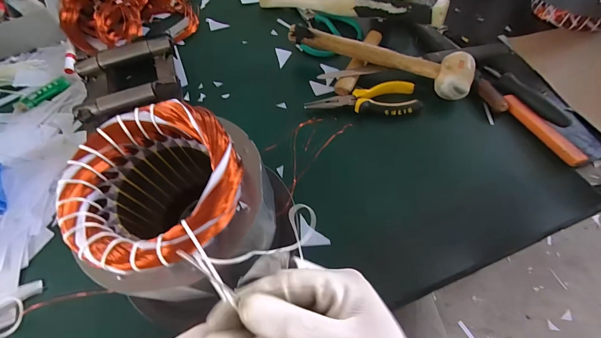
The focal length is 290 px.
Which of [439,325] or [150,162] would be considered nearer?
[150,162]

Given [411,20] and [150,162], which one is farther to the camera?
[411,20]

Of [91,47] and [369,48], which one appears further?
[91,47]

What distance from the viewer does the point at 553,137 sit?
34.4 centimetres

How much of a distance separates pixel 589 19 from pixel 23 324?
2.913 feet

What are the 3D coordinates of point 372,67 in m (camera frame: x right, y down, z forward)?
(0.108, -0.154, 0.431)

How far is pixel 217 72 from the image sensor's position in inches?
18.60

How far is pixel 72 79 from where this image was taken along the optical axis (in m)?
0.48

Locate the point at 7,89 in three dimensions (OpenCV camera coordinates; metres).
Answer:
(-0.504, -0.137, 0.491)

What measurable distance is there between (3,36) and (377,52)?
2.081ft

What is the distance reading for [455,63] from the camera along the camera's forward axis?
0.38 meters

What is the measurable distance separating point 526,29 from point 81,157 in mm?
706

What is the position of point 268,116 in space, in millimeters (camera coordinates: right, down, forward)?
(-46, -76, 414)

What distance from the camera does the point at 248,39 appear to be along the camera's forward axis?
1.668 ft

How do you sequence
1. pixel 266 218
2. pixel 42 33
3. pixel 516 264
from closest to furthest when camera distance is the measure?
pixel 266 218 → pixel 42 33 → pixel 516 264

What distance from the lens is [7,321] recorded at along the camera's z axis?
30.5 cm

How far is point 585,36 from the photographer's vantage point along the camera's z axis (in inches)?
19.53

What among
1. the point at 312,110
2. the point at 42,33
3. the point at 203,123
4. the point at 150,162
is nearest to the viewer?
the point at 203,123

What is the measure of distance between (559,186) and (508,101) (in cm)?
12.9

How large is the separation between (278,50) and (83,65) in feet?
0.97

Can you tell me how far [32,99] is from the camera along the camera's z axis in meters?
0.45

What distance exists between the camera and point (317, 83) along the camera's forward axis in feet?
1.43

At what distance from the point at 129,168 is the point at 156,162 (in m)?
0.02
